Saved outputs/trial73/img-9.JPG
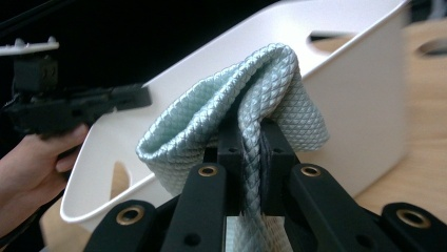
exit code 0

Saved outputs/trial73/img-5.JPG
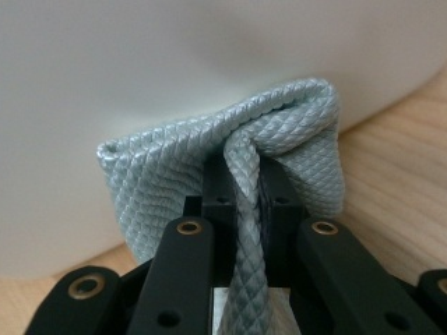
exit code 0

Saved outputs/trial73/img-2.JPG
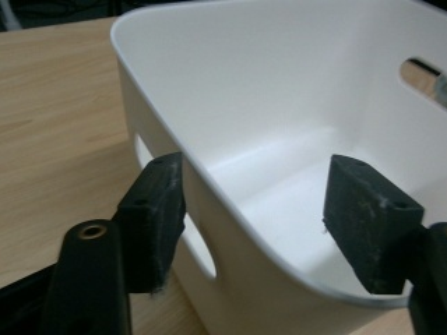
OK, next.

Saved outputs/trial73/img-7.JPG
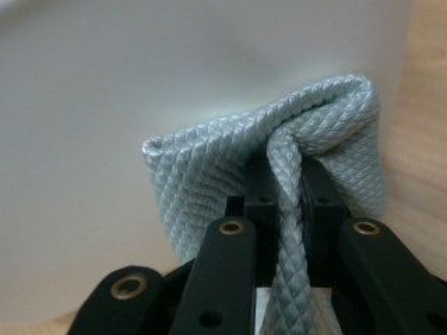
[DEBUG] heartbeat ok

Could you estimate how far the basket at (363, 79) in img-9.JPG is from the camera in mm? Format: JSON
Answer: {"value_mm": 159}
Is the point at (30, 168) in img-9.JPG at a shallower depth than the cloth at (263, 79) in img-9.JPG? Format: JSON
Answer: {"value": false}
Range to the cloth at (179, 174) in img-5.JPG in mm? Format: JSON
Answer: {"value_mm": 95}
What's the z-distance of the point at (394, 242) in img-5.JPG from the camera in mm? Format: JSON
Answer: {"value_mm": 120}
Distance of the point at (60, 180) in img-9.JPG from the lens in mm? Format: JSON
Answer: {"value_mm": 279}
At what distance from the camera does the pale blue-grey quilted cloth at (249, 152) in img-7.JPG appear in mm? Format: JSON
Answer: {"value_mm": 100}
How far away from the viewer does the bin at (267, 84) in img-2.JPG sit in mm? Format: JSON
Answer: {"value_mm": 281}
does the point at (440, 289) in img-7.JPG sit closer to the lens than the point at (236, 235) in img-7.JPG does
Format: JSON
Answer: {"value": true}
